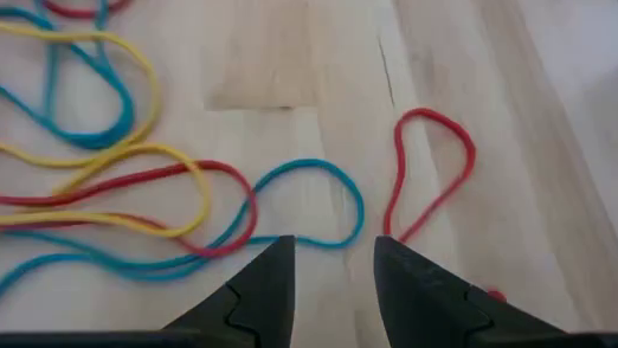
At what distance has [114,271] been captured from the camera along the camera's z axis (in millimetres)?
120

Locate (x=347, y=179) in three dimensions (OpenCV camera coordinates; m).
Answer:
(0.014, 0.002, 0.146)

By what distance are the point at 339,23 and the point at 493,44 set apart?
7.7 centimetres

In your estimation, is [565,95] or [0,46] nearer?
[0,46]

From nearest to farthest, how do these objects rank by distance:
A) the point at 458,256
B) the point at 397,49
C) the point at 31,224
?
the point at 31,224
the point at 458,256
the point at 397,49

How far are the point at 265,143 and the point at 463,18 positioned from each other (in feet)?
0.39

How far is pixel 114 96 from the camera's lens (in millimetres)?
139

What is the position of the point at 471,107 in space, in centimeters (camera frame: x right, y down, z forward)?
(7.2, -3.0, 17.2)

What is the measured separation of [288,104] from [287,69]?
1.6 centimetres

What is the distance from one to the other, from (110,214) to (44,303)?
0.106ft

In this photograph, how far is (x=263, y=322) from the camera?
0.06 metres

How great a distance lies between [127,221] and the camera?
12.4cm

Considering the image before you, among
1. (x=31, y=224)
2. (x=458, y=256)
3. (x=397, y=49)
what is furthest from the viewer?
(x=397, y=49)

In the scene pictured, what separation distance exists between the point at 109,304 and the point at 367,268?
8.6cm

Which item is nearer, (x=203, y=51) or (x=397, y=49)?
(x=203, y=51)

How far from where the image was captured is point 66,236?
0.12m

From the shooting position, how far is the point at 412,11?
7.24 inches

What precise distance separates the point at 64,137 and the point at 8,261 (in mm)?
43

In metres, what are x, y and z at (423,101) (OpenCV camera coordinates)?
(0.049, -0.031, 0.168)

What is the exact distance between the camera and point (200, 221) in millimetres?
130

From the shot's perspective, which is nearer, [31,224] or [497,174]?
[31,224]

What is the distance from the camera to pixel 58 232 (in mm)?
120

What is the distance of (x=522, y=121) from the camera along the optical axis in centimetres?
17.6
